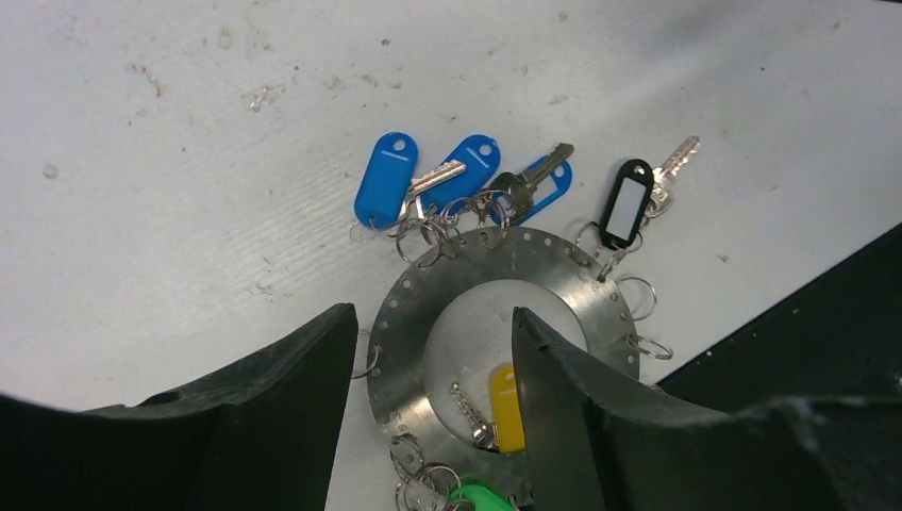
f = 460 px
Measured across, the black-tagged key comes to 0.02 m.
The physical length of the black-tagged key comes to roughly 0.05 m.
As the crow flies, the blue tag at pixel (380, 194) to the black-tagged key at pixel (634, 183) is 0.13 m.
From the image, the width of the blue tag at pixel (380, 194) is estimated at 0.02 m.
